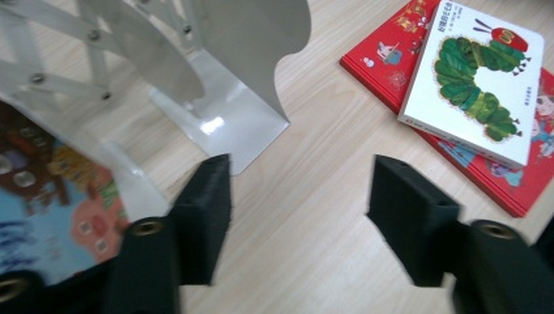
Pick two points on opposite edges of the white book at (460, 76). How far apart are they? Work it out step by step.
True size ≈ 12.9 cm
Edges: (418, 61), (535, 104)
Size in pixels = √((535 − 418)² + (104 − 61)²) = 125 px
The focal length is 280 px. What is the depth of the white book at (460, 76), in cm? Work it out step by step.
Distance from the camera = focal length × true size ÷ size in pixels = 280 × 12.9 ÷ 125 = 28.9 cm
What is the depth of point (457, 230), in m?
0.071
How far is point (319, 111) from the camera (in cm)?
31.1
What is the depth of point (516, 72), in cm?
31.1
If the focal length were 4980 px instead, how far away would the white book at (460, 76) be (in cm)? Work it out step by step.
Distance from the camera = focal length × true size ÷ size in pixels = 4980 × 12.9 ÷ 125 = 513.9 cm
